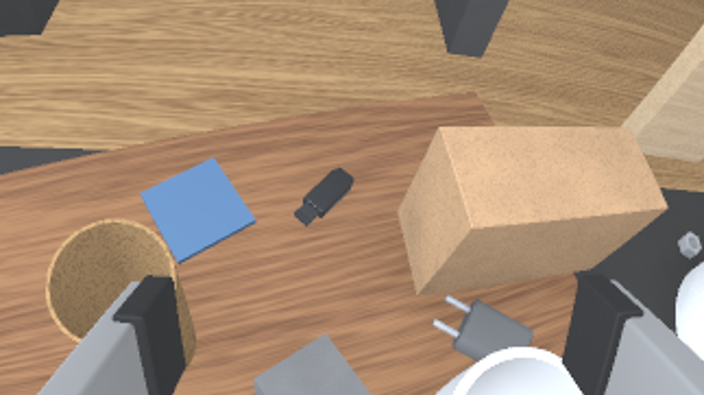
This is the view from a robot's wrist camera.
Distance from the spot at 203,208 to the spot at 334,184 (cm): 8.9 cm
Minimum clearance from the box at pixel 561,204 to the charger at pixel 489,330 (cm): 0.4 cm
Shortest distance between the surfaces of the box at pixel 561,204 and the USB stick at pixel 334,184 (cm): 3.6 cm
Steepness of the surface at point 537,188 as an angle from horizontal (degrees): 0°
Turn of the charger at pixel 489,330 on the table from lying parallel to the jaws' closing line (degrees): 29°
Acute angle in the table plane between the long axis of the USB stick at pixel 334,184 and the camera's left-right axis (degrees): 52°
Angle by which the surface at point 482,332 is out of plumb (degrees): 89°
